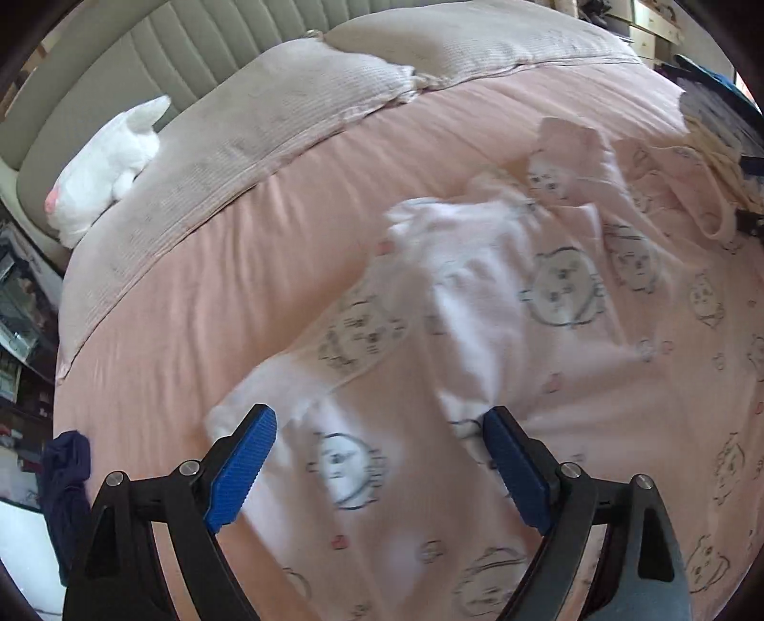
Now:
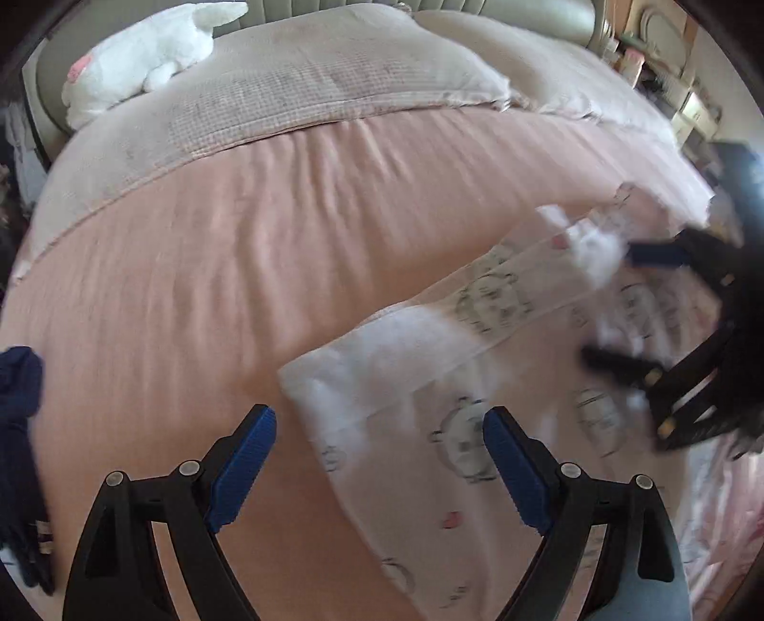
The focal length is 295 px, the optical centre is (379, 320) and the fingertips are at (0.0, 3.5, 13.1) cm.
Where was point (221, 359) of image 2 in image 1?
[182, 419]
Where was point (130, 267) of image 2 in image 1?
[129, 359]
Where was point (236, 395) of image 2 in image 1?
[190, 443]
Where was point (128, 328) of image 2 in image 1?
[133, 406]
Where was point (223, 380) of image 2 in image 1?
[183, 434]
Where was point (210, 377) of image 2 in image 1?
[177, 433]
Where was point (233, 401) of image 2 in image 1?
[191, 449]
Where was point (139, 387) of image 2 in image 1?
[144, 446]
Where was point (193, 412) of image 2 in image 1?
[170, 459]
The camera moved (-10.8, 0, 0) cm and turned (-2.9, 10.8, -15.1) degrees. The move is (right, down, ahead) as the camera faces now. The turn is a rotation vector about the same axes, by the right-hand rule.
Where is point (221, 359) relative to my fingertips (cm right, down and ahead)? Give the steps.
In image 1: (182, 419)
Lens distortion: too large to triangulate
Estimated depth ≈ 15.3 cm
Right of the camera ≈ -9.3 cm
Down from the camera ≈ 2.3 cm
From the fingertips = (right, down, depth) - fingertips = (-9.3, 2.3, 15.3) - (0.0, 3.5, 13.1) = (-9.3, -1.2, 2.2) cm
Between the fingers? no
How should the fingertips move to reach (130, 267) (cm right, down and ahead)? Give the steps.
In image 1: (129, 359)
Lens distortion: too large to triangulate
Estimated depth ≈ 18.7 cm
Right of the camera ≈ -22.1 cm
Down from the camera ≈ -4.7 cm
From the fingertips = (right, down, depth) - fingertips = (-22.1, -4.7, 18.7) - (0.0, 3.5, 13.1) = (-22.1, -8.2, 5.6) cm
Between the fingers? no
